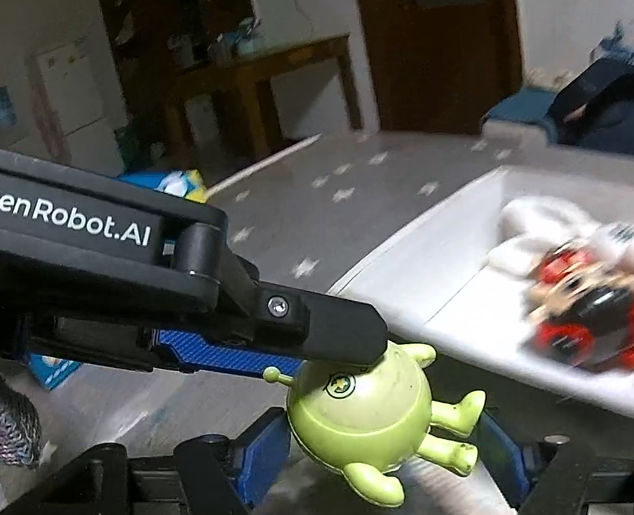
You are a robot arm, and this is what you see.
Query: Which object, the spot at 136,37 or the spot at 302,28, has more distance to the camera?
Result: The spot at 136,37.
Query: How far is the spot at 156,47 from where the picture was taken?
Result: 3.862 meters.
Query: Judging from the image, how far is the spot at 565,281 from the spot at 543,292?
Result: 0.029 meters.
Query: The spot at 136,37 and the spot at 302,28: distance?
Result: 2.244 meters.
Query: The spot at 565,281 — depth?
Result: 0.234 meters.
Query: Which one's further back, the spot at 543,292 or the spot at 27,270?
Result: The spot at 543,292.
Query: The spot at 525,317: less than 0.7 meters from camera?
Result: Yes.
